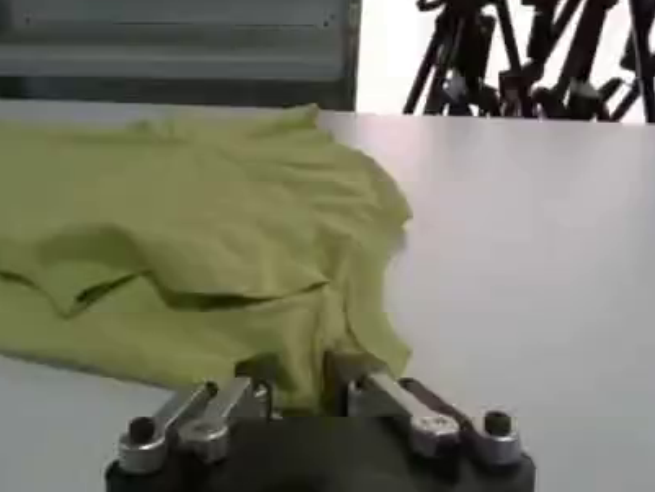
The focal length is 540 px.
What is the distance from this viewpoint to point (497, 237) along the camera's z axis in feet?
1.126

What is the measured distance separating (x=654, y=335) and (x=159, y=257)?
249 mm

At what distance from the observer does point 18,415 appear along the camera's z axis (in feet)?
0.672

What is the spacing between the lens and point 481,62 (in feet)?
3.401

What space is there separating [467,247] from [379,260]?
0.193ft

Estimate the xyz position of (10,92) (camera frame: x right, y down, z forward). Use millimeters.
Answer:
(-853, -413, 1399)

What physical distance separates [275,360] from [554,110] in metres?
1.139

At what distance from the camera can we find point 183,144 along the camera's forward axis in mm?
461

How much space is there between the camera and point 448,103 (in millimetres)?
1146

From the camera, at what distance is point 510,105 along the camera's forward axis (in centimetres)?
118.7

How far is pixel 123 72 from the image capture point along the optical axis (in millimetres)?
1077

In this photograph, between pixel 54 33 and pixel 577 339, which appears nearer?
pixel 577 339

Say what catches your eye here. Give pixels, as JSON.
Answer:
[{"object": "T-shirt", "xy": [85, 216]}]

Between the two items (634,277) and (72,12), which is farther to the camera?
(72,12)

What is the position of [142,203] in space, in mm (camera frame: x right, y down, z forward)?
(-128, -29, 368)

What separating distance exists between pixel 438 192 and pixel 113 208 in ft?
0.751

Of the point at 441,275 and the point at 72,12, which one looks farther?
the point at 72,12

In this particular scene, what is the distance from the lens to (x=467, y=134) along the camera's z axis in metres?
0.509
